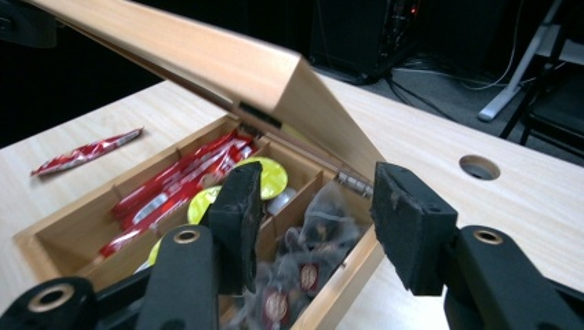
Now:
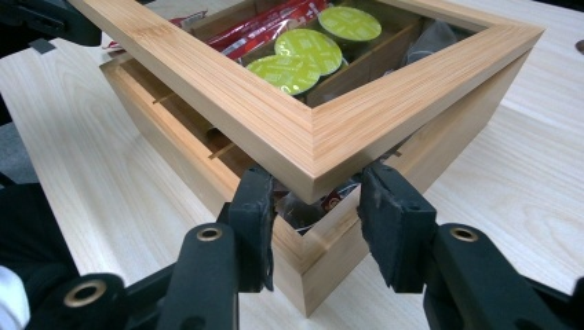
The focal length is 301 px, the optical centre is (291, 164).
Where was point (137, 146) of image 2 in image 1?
hidden
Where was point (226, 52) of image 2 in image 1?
[146, 212]
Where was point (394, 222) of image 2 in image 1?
on the gripper
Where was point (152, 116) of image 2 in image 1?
hidden
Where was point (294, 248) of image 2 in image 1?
out of view
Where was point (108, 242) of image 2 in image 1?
out of view
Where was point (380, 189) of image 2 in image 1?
on the gripper
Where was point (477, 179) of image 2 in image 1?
[374, 316]
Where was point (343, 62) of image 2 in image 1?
hidden
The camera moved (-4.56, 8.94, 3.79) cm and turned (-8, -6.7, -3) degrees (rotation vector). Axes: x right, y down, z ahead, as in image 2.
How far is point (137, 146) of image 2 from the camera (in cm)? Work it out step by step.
Same point in image 1: hidden, so can't triangulate
Estimated depth ≈ 27.8 cm
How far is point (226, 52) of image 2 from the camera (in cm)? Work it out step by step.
Same point in image 1: (146, 212)
Lens distortion: small
Corrected for the turn = (146, 212) rotated by (8, 6.7, 3) degrees = (187, 162)
Disparity in y = 162 − 52 = 110 px
Pixels from centre = 162 − 164 = -2 px
Depth = (focal length × move down − pixels from centre × move ahead) ÷ disparity = (301 × 8.94 − (-2) × 3.79) ÷ 110 = (2690.94 − (-7.58)) ÷ 110 = 2698.52 ÷ 110 = 24.5 cm
